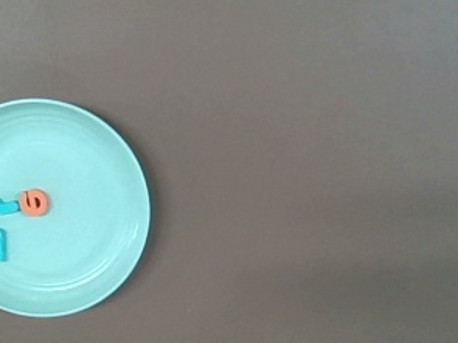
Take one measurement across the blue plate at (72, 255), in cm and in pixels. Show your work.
True span: about 19.8 cm
Edge pixels: (39, 100), (39, 315)
Span in the image = 315 - 100 = 215 px
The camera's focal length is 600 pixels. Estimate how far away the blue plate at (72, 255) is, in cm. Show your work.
Distance = focal length * true span / span in the image = 600 * 19.8 / 215 = 55.3 cm
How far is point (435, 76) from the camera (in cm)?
52.6
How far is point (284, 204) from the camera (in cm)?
54.8
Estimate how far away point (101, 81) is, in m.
0.538
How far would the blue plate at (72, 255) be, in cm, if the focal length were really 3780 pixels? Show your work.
Distance = focal length * true span / span in the image = 3780 * 19.8 / 215 = 348.1 cm
